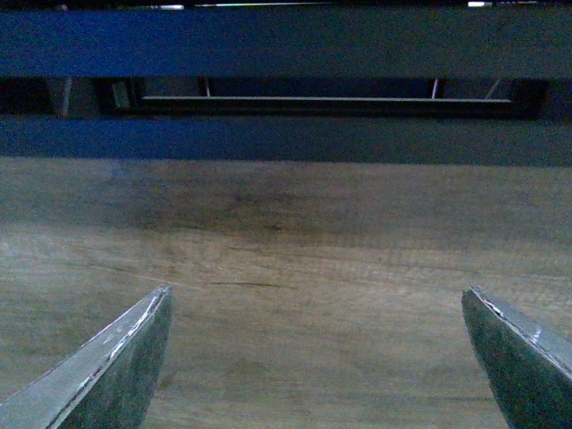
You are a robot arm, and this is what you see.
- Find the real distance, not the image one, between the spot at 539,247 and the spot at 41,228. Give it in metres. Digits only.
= 0.357
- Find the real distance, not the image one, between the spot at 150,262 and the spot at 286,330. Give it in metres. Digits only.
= 0.121
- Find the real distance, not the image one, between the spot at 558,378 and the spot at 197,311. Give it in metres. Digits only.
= 0.256
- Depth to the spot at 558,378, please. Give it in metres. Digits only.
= 0.070
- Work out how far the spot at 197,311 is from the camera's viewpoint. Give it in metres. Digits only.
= 0.289
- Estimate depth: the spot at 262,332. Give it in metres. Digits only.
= 0.295
